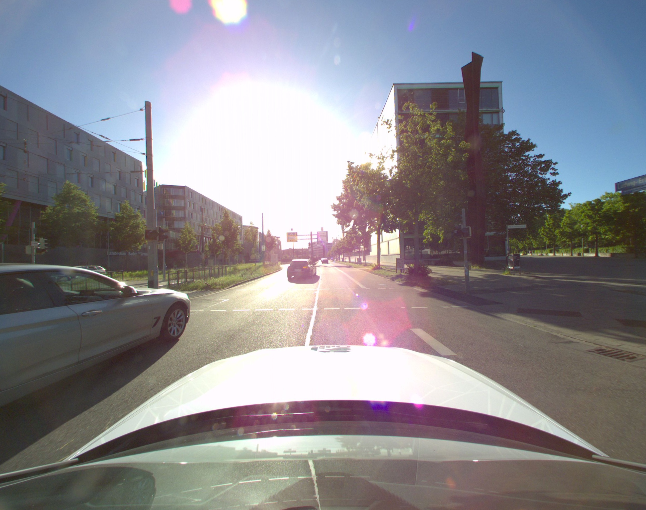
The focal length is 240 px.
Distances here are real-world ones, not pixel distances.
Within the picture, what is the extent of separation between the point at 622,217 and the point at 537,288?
27.8 metres

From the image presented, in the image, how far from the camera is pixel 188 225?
64.5 m

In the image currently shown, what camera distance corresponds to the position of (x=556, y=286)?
33.0ft

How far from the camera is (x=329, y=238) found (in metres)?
56.5

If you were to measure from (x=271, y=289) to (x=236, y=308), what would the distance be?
4.39m

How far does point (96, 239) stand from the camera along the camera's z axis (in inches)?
1445

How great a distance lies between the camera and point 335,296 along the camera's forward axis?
9.95 metres

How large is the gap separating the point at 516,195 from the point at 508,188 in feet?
2.88

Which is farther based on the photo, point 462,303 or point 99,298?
point 462,303

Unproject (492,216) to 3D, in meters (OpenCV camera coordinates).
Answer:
(16.84, -3.77, 24.64)

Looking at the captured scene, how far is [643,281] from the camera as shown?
414 inches

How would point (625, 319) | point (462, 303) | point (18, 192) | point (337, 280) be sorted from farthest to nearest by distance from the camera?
1. point (18, 192)
2. point (337, 280)
3. point (462, 303)
4. point (625, 319)

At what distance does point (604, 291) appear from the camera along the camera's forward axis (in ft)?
28.3

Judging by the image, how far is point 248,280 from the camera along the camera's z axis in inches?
628

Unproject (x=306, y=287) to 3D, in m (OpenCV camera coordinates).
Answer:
(-1.07, 1.77, 12.62)

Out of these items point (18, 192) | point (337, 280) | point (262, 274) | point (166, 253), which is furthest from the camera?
point (166, 253)

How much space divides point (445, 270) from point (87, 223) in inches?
1878

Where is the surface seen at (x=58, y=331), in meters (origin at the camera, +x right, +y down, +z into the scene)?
(-2.94, 0.85, 2.64)

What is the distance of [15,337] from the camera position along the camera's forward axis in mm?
2312

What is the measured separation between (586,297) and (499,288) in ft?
9.19

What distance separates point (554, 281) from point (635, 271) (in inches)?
282

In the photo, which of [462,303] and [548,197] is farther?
[548,197]
